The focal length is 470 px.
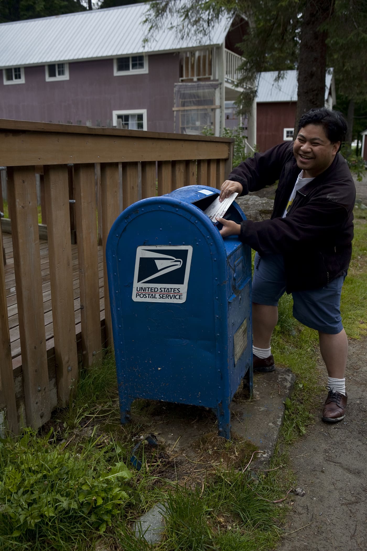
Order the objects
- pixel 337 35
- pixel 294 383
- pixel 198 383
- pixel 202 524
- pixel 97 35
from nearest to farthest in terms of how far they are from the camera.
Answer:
pixel 202 524
pixel 198 383
pixel 294 383
pixel 337 35
pixel 97 35

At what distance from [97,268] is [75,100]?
67.0ft

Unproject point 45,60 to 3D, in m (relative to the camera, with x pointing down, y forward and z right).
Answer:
(-9.64, 21.25, -6.18)

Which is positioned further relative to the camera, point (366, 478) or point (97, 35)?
point (97, 35)

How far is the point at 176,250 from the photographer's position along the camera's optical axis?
2174mm

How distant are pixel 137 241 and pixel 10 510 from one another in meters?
1.21

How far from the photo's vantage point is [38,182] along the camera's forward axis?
22.1ft

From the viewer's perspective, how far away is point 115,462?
2.25 m

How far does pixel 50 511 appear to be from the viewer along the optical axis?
1.78 m

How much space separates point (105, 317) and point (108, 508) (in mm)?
1474

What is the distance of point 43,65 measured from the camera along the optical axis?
21.7 meters

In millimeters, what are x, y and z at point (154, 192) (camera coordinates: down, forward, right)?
(-583, 3346, -203)

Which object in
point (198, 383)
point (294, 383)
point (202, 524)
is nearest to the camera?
point (202, 524)

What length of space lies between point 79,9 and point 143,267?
45695mm

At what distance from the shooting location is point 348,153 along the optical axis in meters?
11.8

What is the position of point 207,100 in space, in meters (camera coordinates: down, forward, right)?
(-6.83, 18.53, 0.93)

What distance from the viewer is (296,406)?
2992 mm

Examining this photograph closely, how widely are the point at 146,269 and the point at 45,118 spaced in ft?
73.6

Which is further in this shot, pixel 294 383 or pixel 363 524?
pixel 294 383

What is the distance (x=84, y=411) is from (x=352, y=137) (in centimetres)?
4258

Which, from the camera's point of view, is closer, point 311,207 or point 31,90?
point 311,207

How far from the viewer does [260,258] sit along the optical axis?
309 cm

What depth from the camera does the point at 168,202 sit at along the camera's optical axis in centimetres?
212
